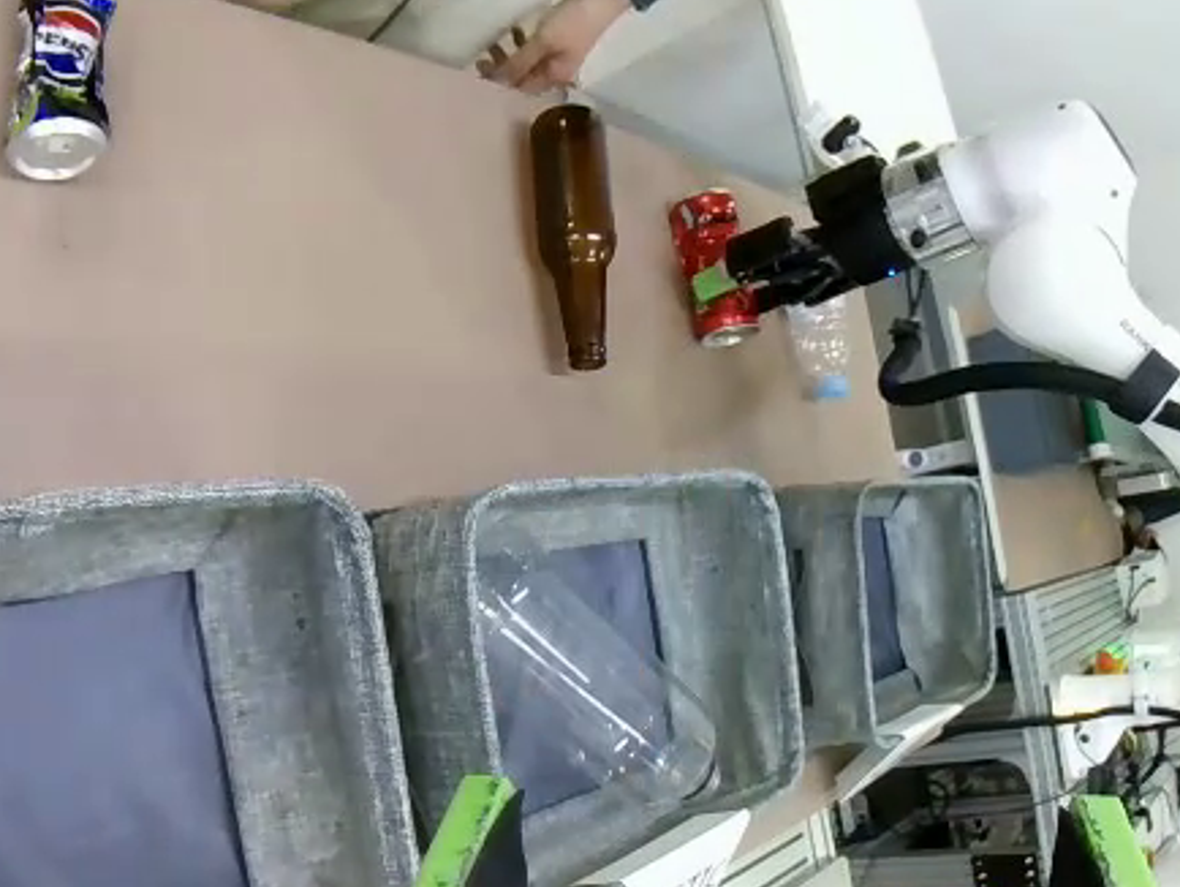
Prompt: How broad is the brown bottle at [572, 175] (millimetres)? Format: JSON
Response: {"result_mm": 53}

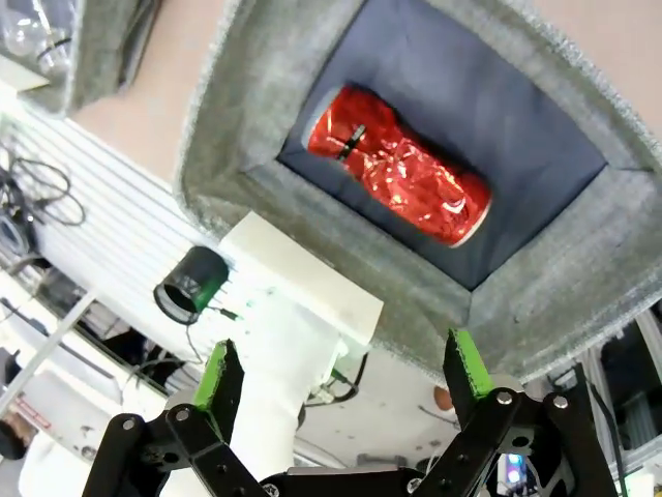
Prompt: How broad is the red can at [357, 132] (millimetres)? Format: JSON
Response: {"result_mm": 47}

